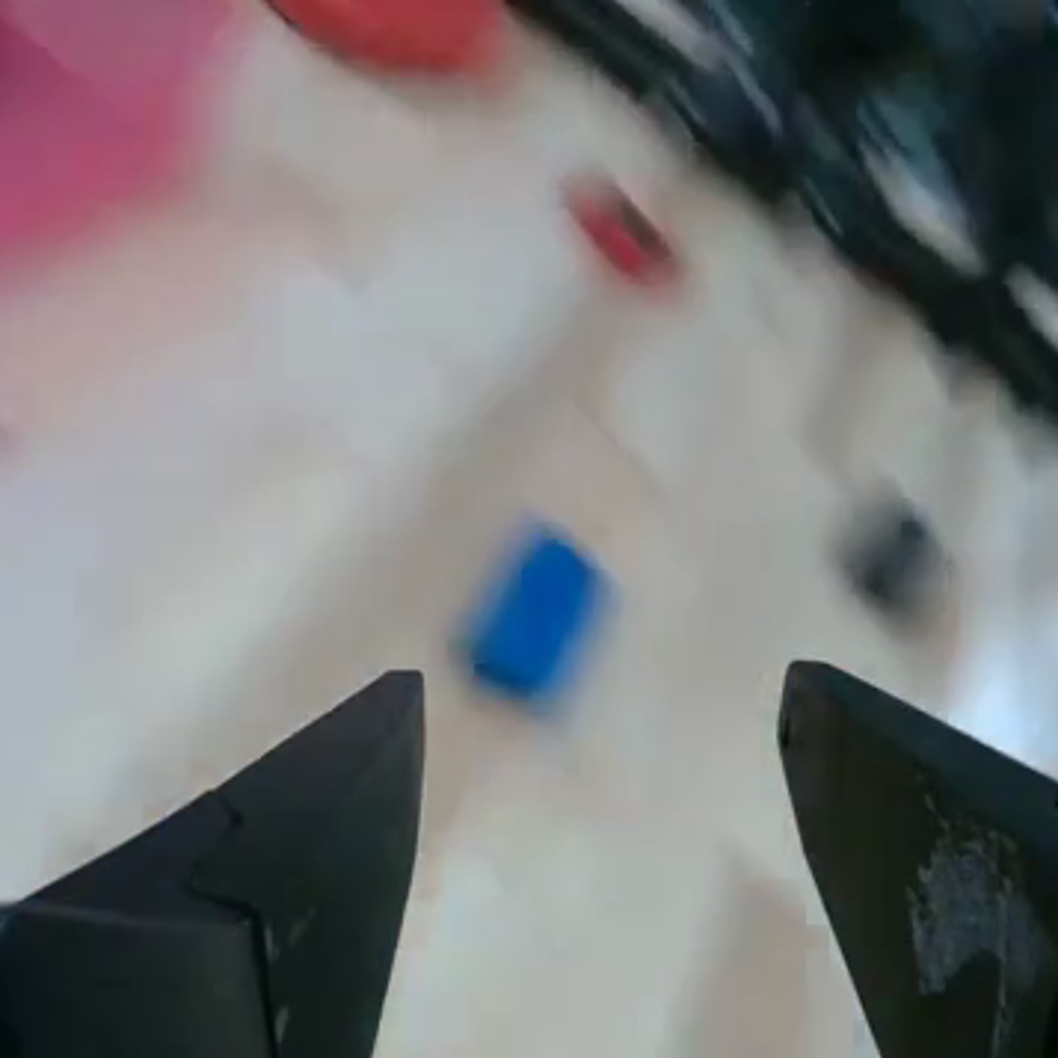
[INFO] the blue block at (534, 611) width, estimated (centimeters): 3.7
